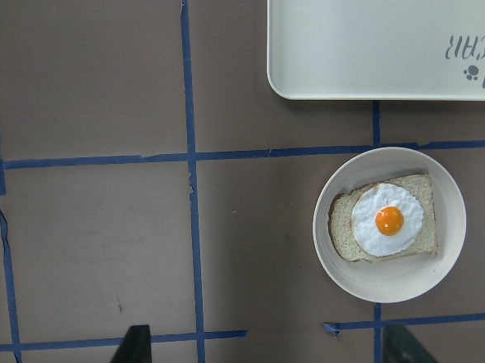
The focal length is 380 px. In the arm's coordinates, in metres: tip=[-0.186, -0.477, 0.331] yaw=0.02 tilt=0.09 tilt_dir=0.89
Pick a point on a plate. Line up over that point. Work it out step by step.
Plate: pixel (396, 280)
Where the gripper would land: (230, 230)
Error right in the image ≈ 0.219 m
Error up in the image ≈ -0.070 m
Image right, in the arm's axes = (cos(yaw), sin(yaw)) = (cos(0.02), sin(0.02)) = (1.000, 0.020)
Image up, in the arm's axes = (-sin(yaw), cos(yaw)) = (-0.020, 1.000)
Move = error right × image right + error up × image up = 0.219 × (1.000, 0.020) + (-0.070) × (-0.020, 1.000) = (0.220, -0.066) m
Target = tip + move = (-0.186, -0.477) + (0.220, -0.066) = (0.034, -0.543) m
Distance to move = √(0.220² + (-0.066)²) = 0.230 m
Lined up already (within 0.02 m)? 0.230 ≥ 0.02, so no
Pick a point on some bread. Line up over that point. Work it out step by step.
Bread: pixel (418, 183)
Where the gripper would land: (230, 230)
Error right in the image ≈ 0.238 m
Error up in the image ≈ 0.057 m
Image right, in the arm's axes = (cos(yaw), sin(yaw)) = (cos(0.02), sin(0.02)) = (1.000, 0.020)
Image up, in the arm's axes = (-sin(yaw), cos(yaw)) = (-0.020, 1.000)
Move = error right × image right + error up × image up = 0.238 × (1.000, 0.020) + 0.057 × (-0.020, 1.000) = (0.237, 0.062) m
Target = tip + move = (-0.186, -0.477) + (0.237, 0.062) = (0.051, -0.415) m
Distance to move = √(0.237² + 0.062²) = 0.245 m
Lined up already (within 0.02 m)? 0.245 ≥ 0.02, so no
